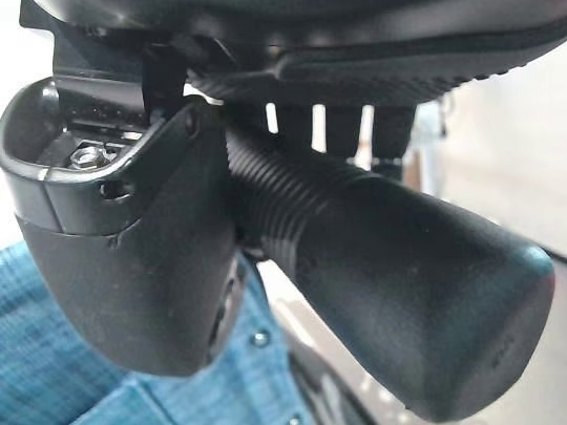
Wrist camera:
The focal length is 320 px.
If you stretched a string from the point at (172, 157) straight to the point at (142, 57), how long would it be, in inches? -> 0.8 in.
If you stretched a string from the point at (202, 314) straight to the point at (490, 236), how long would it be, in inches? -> 2.7 in.
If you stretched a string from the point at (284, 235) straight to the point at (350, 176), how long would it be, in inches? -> 0.9 in.
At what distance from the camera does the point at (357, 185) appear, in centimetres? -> 7.8 cm.
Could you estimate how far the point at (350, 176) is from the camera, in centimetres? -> 8.1 cm.
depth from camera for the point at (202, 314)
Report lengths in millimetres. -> 81 mm.
